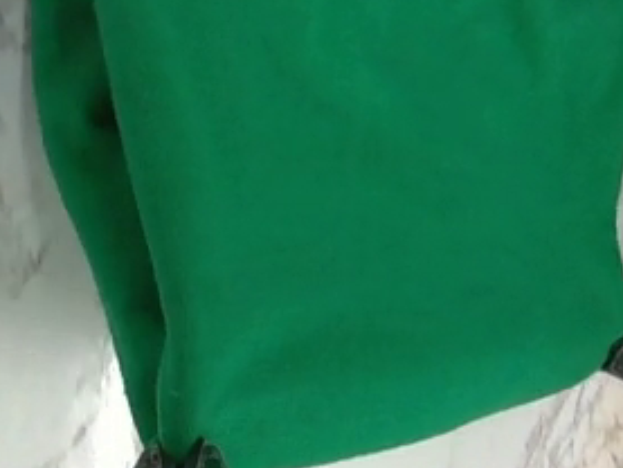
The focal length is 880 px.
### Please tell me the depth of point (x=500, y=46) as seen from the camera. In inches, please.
approx. 11.4 in

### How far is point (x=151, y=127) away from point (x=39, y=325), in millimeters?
approx. 50 mm

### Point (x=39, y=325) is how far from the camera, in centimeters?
approx. 19.1 cm

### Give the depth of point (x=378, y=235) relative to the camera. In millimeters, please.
approx. 253 mm

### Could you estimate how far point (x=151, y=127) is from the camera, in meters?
approx. 0.191 m

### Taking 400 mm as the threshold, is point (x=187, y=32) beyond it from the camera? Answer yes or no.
no

